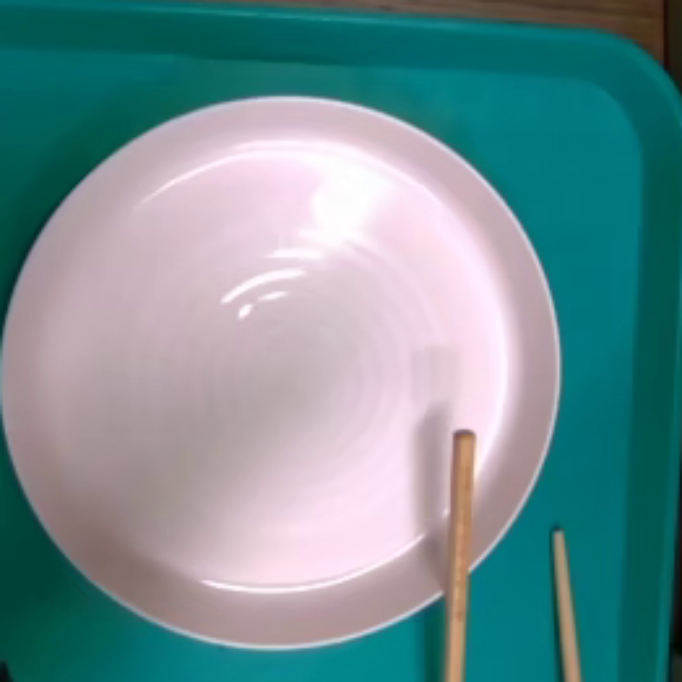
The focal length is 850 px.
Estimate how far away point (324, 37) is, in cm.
27.6
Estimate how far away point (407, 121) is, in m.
0.30
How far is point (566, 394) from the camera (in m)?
0.34
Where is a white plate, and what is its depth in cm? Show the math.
Location: (282, 316)
Edge pixels: (1, 373), (558, 373)
Size in the image = 558 - 1 = 557 px
Physical size ≈ 18.7 cm
Distance = focal length × physical size / size in the image = 850 × 18.7 / 557 = 28.5 cm
